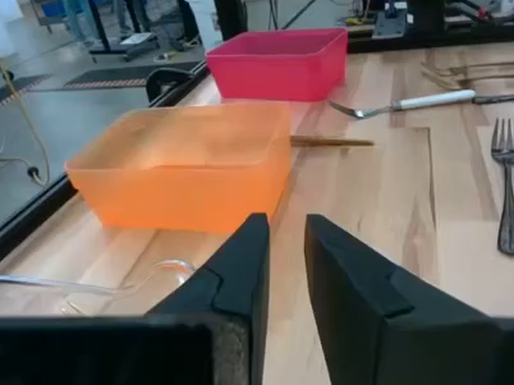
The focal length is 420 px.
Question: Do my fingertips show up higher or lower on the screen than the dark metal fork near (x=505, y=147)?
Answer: lower

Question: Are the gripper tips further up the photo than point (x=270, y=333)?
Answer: yes

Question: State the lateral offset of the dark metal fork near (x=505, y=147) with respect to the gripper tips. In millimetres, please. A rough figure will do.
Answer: 225 millimetres to the right

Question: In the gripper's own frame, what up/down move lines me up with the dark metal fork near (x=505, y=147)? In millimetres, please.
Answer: 65 millimetres down

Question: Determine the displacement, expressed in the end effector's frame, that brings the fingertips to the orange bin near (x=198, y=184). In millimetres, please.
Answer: 50 millimetres to the left, 75 millimetres down and 202 millimetres forward

